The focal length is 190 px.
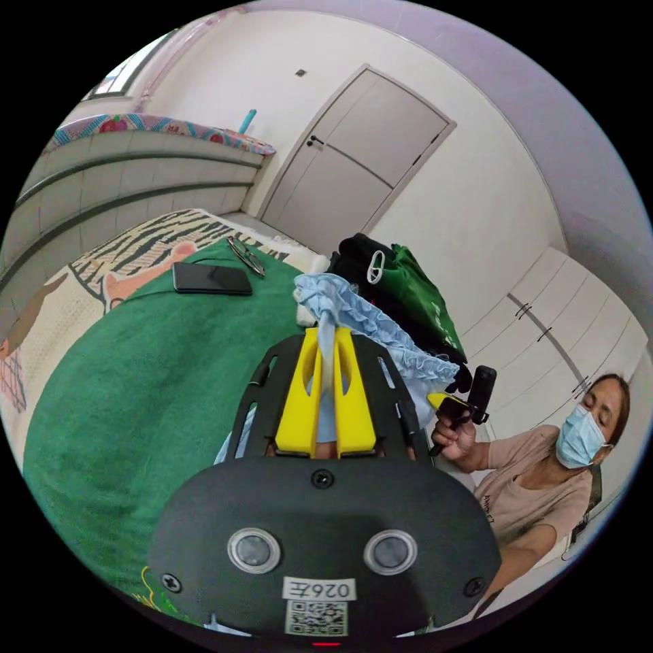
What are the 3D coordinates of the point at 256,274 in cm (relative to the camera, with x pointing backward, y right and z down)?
(-50.0, -20.5, -16.2)

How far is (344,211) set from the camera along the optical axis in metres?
1.879

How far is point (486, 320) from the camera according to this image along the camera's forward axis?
250.6 centimetres

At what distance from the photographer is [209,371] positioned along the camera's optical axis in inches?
10.69

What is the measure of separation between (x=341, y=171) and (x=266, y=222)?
1020 millimetres

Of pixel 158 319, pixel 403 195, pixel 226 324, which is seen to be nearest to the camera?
pixel 158 319

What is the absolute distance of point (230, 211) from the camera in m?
1.669

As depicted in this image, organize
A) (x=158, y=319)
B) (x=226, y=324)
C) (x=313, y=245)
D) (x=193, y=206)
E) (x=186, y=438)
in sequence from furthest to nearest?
(x=313, y=245), (x=193, y=206), (x=226, y=324), (x=158, y=319), (x=186, y=438)

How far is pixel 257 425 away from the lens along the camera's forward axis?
0.066 metres

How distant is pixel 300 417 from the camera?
2.80 inches

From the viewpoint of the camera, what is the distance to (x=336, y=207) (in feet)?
6.072

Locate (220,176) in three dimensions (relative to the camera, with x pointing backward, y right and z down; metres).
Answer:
(-1.112, -0.906, -1.288)

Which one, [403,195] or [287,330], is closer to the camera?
[287,330]

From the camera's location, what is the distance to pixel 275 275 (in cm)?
54.1

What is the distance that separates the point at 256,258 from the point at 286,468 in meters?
0.596

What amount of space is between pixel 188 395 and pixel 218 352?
0.095 m

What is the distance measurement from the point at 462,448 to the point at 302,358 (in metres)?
0.376

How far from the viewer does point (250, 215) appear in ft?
6.274

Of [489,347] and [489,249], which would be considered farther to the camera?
[489,347]

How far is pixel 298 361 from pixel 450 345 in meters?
0.505

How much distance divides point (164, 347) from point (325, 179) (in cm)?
218.8

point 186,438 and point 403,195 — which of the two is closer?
point 186,438

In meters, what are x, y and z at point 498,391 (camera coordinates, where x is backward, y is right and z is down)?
(-1.963, 2.333, 0.815)
